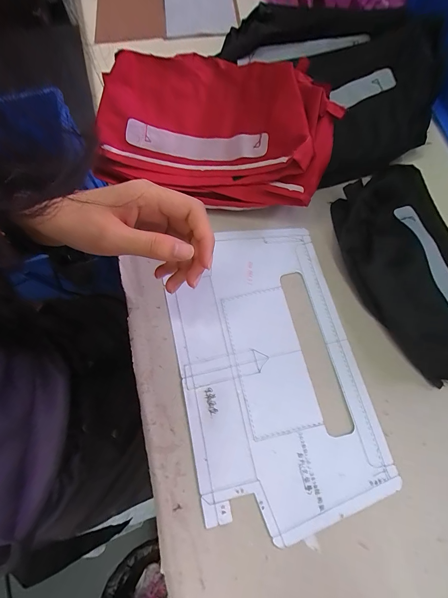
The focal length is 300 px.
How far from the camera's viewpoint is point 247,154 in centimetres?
31.8

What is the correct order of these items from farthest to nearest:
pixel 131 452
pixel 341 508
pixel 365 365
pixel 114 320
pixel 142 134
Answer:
1. pixel 114 320
2. pixel 131 452
3. pixel 142 134
4. pixel 365 365
5. pixel 341 508

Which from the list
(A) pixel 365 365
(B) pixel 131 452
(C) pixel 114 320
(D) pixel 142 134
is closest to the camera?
(A) pixel 365 365

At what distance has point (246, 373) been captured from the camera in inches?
11.49

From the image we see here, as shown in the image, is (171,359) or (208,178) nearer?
(171,359)

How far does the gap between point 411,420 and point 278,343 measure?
0.139 m

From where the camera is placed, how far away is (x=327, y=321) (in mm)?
309

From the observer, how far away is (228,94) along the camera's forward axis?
31.9 centimetres

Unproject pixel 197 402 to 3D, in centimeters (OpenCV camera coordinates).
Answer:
(-2.5, 9.8, 28.4)

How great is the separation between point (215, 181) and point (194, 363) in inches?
7.87

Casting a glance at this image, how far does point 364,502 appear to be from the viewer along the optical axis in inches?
10.02

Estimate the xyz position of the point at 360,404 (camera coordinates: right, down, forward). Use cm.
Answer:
(12.7, 9.8, 27.9)

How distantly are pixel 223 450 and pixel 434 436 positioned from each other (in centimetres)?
19.4

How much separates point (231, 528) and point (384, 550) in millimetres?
126

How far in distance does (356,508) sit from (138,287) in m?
0.286

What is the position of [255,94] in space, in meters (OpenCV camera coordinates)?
(0.032, -0.210, 0.306)

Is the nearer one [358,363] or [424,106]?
[358,363]

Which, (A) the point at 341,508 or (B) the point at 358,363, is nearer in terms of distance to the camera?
(A) the point at 341,508

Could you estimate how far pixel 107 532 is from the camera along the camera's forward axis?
1.406ft

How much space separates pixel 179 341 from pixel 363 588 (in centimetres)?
25.1

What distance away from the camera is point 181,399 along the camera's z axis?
0.286 m

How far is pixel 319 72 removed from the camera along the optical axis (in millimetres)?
343

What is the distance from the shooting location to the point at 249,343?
11.78 inches
